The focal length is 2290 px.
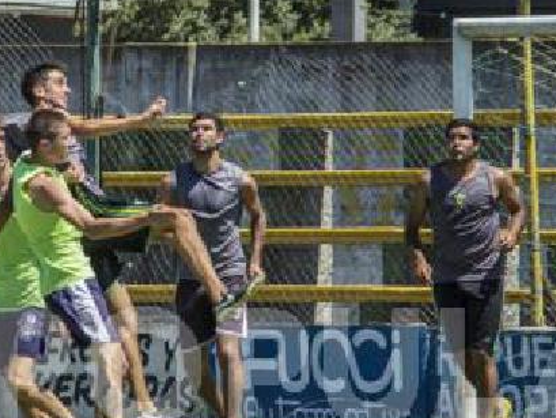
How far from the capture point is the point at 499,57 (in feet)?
56.4

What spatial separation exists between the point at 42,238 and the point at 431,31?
1481 cm

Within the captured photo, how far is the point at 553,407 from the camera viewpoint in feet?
51.2

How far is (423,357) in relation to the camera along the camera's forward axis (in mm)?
15673

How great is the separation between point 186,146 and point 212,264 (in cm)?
380

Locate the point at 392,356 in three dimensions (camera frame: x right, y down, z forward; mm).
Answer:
(785, 1009, 15772)

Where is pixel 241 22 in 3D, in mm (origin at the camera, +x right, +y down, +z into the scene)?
(-491, -2491, 30559)

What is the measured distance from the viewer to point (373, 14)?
27801 mm

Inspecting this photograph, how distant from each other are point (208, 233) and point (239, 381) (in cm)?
124

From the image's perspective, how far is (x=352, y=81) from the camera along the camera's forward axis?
58.2 ft

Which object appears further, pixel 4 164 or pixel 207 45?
pixel 207 45

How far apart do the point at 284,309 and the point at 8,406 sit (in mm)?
2421

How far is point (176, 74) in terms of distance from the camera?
18050 mm

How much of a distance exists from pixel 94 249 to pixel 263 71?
4.70 metres

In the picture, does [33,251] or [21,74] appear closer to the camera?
[33,251]

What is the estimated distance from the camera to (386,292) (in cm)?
1647

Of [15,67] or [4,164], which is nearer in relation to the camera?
[4,164]

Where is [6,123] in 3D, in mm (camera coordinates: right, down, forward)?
(-1596, -503, 13410)

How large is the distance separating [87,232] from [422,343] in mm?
4812

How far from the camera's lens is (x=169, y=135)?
1800 cm

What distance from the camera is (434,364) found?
1564 cm

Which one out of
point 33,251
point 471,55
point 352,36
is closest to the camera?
point 33,251

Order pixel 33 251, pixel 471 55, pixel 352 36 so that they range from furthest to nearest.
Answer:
pixel 352 36 → pixel 471 55 → pixel 33 251
